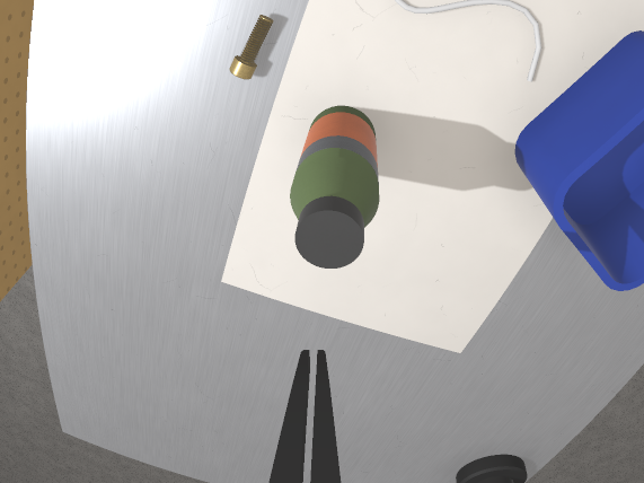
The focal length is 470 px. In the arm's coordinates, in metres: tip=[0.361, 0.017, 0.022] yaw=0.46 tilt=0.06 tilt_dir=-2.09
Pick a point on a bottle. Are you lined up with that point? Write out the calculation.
Bottle: at (335, 187)
Spot straight below the gripper: (326, 255)
Gap right in the picture ≈ 0.003 m
Gap up in the picture ≈ 0.023 m
Picture right, in the arm's axes = (cos(yaw), sin(yaw)) = (cos(0.46), sin(0.46)) = (0.896, 0.444)
Picture up, in the arm's axes = (-sin(yaw), cos(yaw)) = (-0.444, 0.896)
Move = gap right · picture right + gap up · picture up = 0.003 · (0.896, 0.444) + 0.023 · (-0.444, 0.896) = (-0.008, 0.022) m
Goal = tip + move = (0.361, 0.017) + (-0.008, 0.022) = (0.353, 0.039) m
Length of the move = √((-0.008)² + 0.022²) = 0.023 m
Lined up (within 0.02 m)? 0.023 ≥ 0.02, so no
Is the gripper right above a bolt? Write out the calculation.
Bolt: at (250, 50)
Spot straight below the gripper: (326, 255)
Gap right in the picture ≈ -0.053 m
Gap up in the picture ≈ 0.070 m
Picture right, in the arm's axes = (cos(yaw), sin(yaw)) = (cos(0.46), sin(0.46)) = (0.896, 0.444)
Picture up, in the arm's axes = (-sin(yaw), cos(yaw)) = (-0.444, 0.896)
Move = gap right · picture right + gap up · picture up = -0.053 · (0.896, 0.444) + 0.070 · (-0.444, 0.896) = (-0.079, 0.039) m
Goal = tip + move = (0.361, 0.017) + (-0.079, 0.039) = (0.282, 0.056) m
Length of the move = √((-0.079)² + 0.039²) = 0.088 m
Lined up (within 0.02 m)? 0.088 ≥ 0.02, so no
